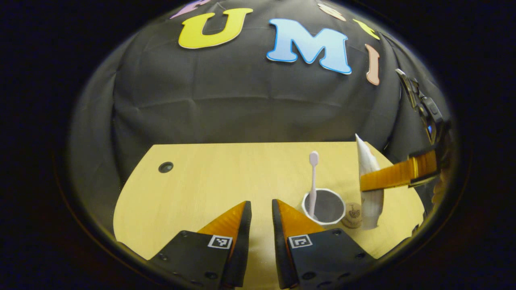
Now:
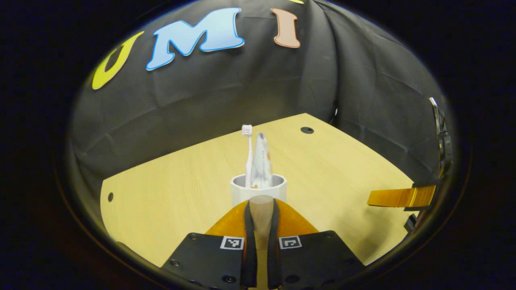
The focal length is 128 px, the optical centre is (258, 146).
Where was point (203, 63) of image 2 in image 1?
[319, 76]
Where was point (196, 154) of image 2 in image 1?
[287, 152]
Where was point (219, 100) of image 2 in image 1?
[321, 112]
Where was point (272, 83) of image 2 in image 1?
[358, 111]
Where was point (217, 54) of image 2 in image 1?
[330, 73]
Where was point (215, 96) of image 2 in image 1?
[320, 107]
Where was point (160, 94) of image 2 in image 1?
[274, 86]
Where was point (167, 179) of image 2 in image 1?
[255, 167]
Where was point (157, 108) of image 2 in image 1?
[266, 98]
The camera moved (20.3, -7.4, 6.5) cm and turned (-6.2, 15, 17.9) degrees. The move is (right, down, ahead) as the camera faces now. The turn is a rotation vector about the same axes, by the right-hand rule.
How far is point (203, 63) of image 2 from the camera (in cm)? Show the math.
Same point in image 1: (319, 76)
Lens distortion: too large to triangulate
Estimated depth ~ 30.8 cm
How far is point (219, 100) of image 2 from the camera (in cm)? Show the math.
Same point in image 1: (321, 112)
Lens distortion: too large to triangulate
Estimated depth ~ 41.0 cm
